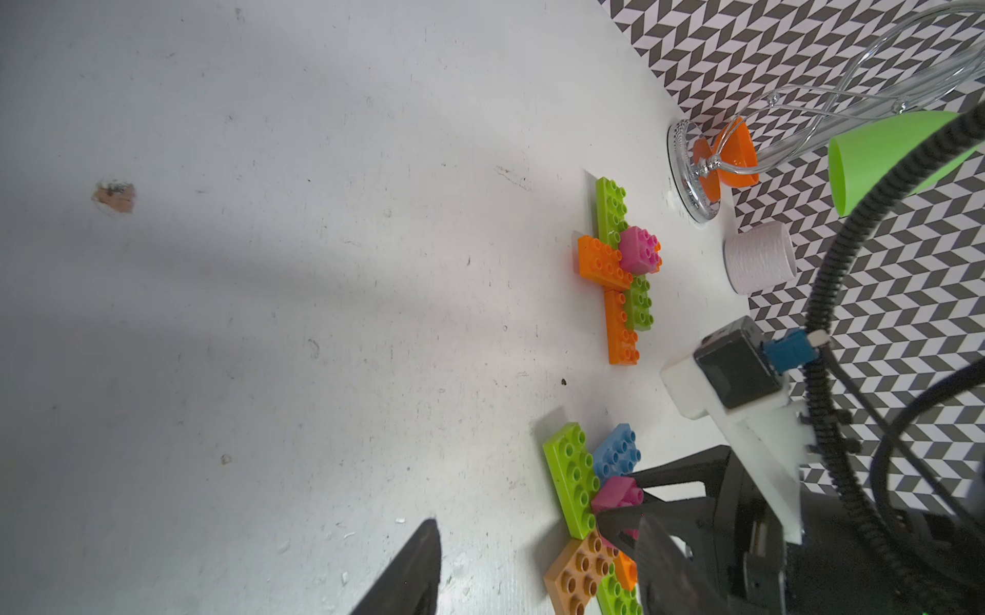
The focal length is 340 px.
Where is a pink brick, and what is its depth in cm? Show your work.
Position in the image: (619, 493)
Edges: (595, 497), (639, 488)
Span in pixels = sqrt((639 - 595)**2 + (497 - 488)**2) = 45 px
Real span ~ 3.0 cm
Depth = focal length * real span / span in pixels = 340 * 3.0 / 45 = 22.7 cm
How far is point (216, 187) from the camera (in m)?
0.139
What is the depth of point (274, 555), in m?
0.133
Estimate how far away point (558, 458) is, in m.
0.225
